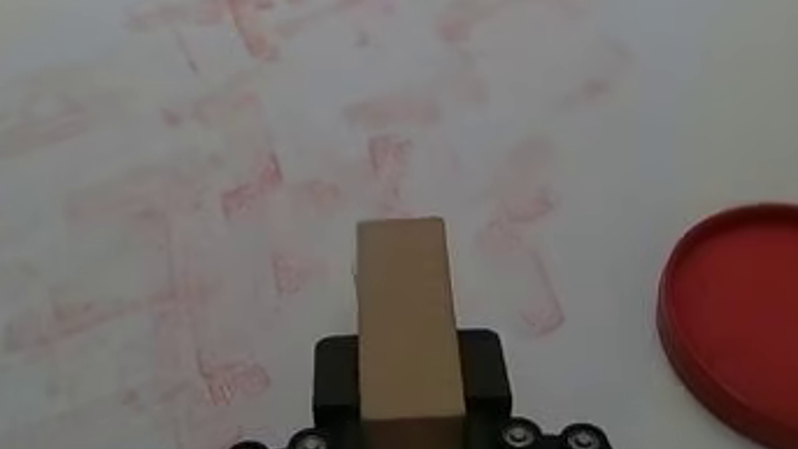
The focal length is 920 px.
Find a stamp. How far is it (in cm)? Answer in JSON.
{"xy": [408, 357], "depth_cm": 15.7}
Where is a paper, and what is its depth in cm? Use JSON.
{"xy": [226, 173], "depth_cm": 24.0}
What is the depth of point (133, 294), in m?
0.210
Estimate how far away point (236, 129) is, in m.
0.253
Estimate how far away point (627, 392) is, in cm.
19.0
